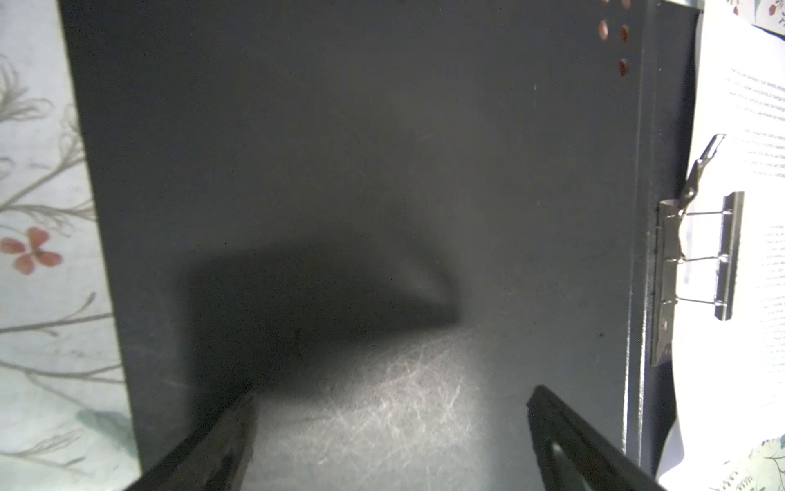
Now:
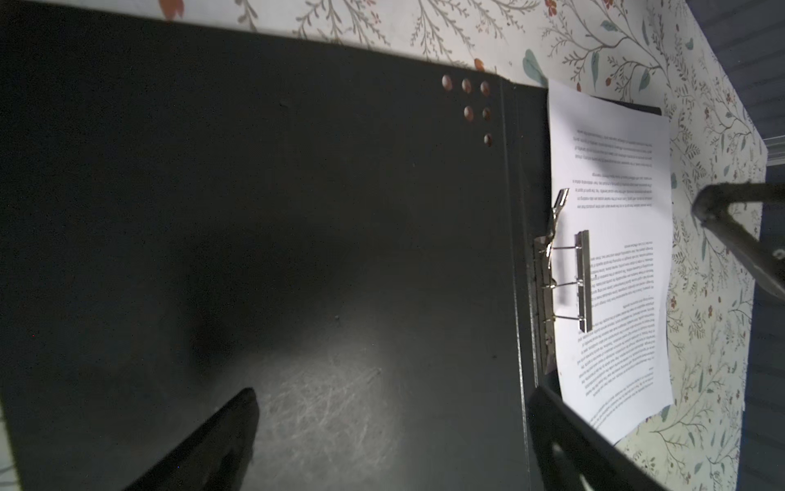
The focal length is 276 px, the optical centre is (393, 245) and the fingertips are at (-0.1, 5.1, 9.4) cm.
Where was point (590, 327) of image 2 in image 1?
[730, 314]
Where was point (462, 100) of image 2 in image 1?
[598, 10]
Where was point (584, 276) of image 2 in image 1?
[732, 250]
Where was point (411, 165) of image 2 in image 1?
[530, 86]
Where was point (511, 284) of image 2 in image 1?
[628, 254]
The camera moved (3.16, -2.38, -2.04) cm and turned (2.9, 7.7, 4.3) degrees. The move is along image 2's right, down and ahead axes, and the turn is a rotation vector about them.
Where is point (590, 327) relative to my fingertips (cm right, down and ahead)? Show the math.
Match in image 1: (730, 314)
Lens distortion: small
Without the rotation = (730, 314) rotated by (-2.9, -7.7, -4.3) degrees = (657, 297)
Shift in x = 657 − 590 = 67 px
Pixels from centre = 657 − 393 = 264 px
Depth = (focal length × move right − pixels from centre × move ahead) / shift = (276 × 3.16 − 264 × (-2.04)) / 67 = (872.16 − (-538.56)) / 67 = 1410.72 / 67 = 21.1 cm
Right of the camera ≈ 15.1 cm
Down from the camera ≈ 5.8 cm
Offset = (right, down, depth) − fingertips = (15.1, 5.8, 21.1) − (-0.1, 5.1, 9.4) = (15.2, 0.7, 11.7) cm
Between the fingers? no
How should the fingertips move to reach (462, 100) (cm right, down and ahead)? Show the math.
Match in image 1: (598, 10)
Lens distortion: small
Without the rotation = (598, 10) rotated by (-2.9, -7.7, -4.3) degrees = (524, 38)
Shift in x = 524 − 462 = 62 px
Pixels from centre = 524 − 393 = 131 px
Depth = (focal length × move right − pixels from centre × move ahead) / shift = (276 × 3.16 − 131 × (-2.04)) / 62 = (872.16 − (-267.24)) / 62 = 1139.4 / 62 = 18.4 cm
Right of the camera ≈ 4.6 cm
Down from the camera ≈ -9.0 cm
Offset = (right, down, depth) − fingertips = (4.6, -9.0, 18.4) − (-0.1, 5.1, 9.4) = (4.7, -14.1, 9.0) cm
Between the fingers? no
